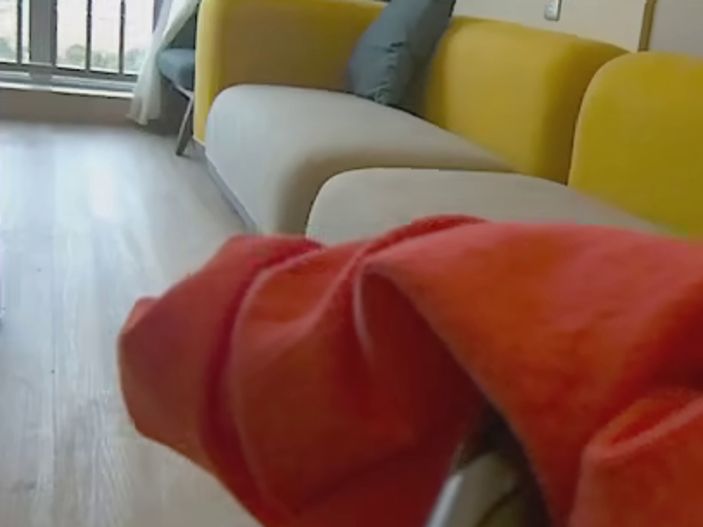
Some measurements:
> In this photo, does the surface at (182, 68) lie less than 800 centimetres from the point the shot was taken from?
yep
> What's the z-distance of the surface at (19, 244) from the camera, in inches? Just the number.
86.0
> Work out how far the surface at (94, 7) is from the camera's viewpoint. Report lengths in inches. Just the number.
144.9
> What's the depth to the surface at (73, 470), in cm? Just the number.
131.3
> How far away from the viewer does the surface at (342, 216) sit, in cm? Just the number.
155.8
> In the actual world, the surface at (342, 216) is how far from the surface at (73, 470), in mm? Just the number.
556
